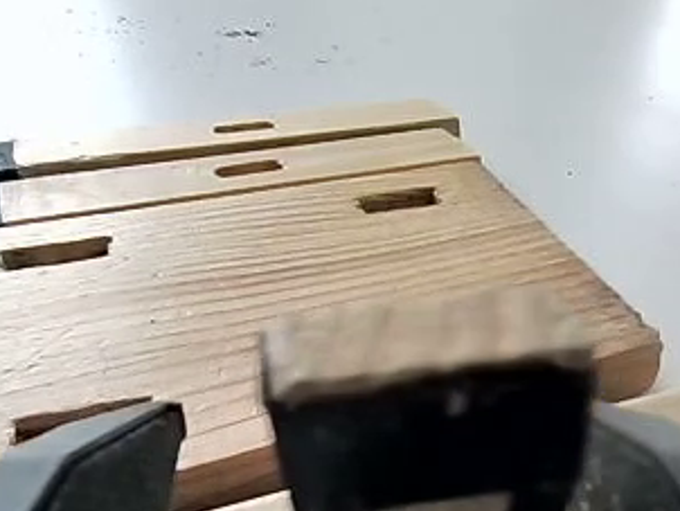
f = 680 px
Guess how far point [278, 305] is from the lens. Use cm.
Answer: 23.6 centimetres
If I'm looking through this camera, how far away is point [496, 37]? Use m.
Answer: 0.519 metres
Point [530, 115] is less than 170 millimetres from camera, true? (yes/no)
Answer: no
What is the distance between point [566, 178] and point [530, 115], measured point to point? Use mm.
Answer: 72 millimetres
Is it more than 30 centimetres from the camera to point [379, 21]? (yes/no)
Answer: yes
